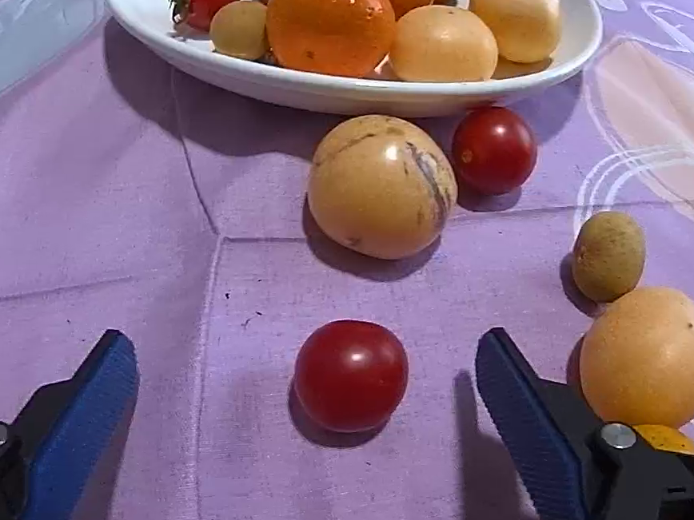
To make the centring error on the pale orange fruit located at 651,355 worse, should the camera be rotated left or right?
left
Going from the bottom of the image toward the top, which do you get to later: the small brown fruit located at 609,246 or the lone cherry tomato located at 351,375?
the small brown fruit
If you listed the objects in the order a Hebrew reader scans a line, which comes first, the small brown fruit located at 609,246 or the red tomato located at 493,150?
the small brown fruit
Placing cropped thumbnails of the large tan fruit located at 381,188 and the small brown fruit located at 609,246 side by side in their original left-to-right order, which would be at the right end, the small brown fruit located at 609,246 or the large tan fruit located at 381,188?
the small brown fruit
Reading the image line by line, starting at the top like a page of text, which of the red tomato located at 493,150 or the lone cherry tomato located at 351,375 comes later?
the lone cherry tomato
Would moving the red tomato located at 493,150 a bit to the left, as the camera sees it, bring it sideways closer to the lone cherry tomato located at 351,375?
yes
